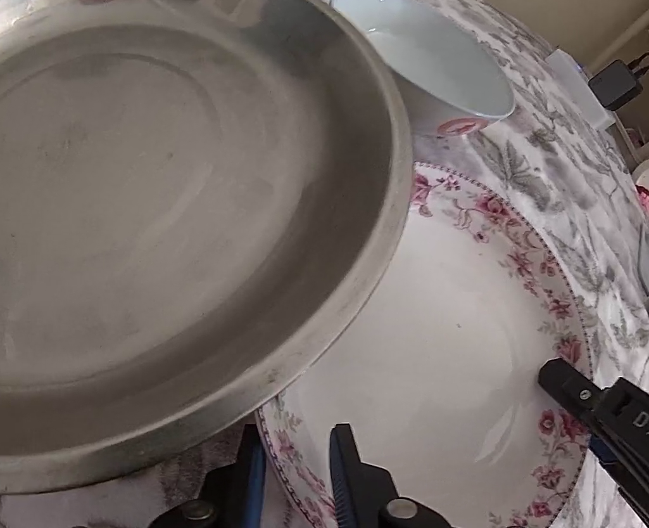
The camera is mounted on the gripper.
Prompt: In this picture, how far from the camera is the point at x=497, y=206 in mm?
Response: 186

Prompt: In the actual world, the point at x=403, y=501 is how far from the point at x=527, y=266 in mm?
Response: 161

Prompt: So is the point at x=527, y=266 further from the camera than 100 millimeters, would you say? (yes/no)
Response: Yes.

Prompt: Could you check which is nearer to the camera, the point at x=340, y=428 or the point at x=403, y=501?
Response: point at x=403, y=501

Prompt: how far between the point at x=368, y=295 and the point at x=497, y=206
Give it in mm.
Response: 128

